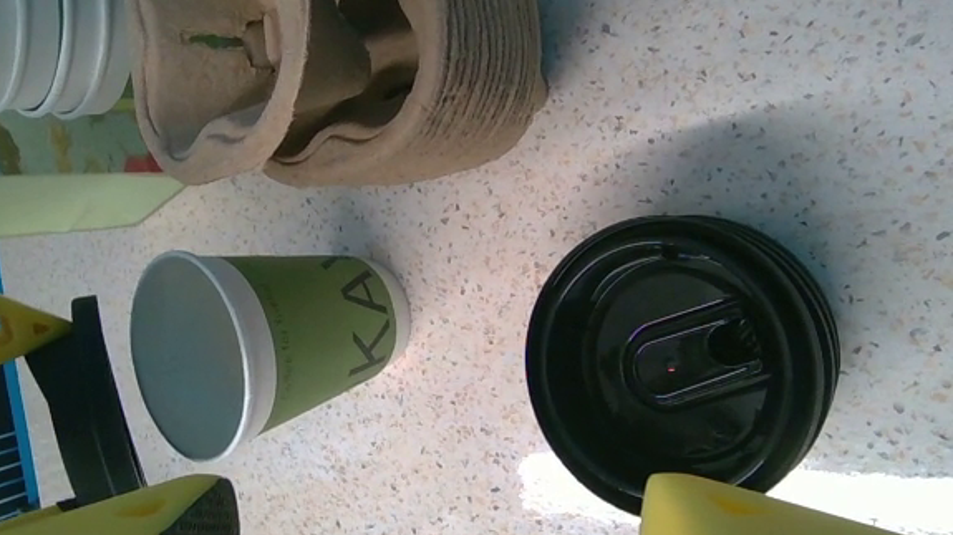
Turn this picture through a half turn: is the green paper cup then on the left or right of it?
right
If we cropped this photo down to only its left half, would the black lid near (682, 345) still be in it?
no
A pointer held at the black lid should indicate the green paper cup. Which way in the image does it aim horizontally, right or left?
left
